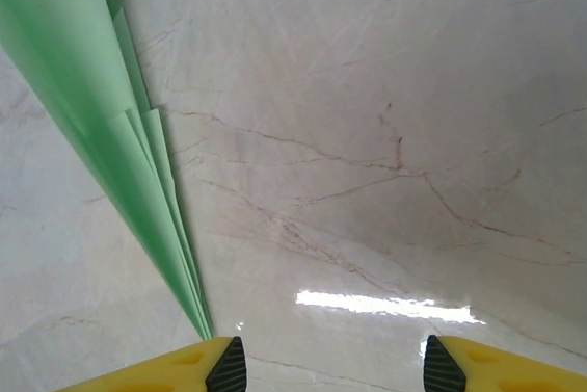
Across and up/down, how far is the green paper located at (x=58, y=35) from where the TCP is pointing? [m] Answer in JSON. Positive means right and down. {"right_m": -0.117, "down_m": -0.060}
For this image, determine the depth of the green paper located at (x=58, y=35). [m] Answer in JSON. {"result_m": 0.172}
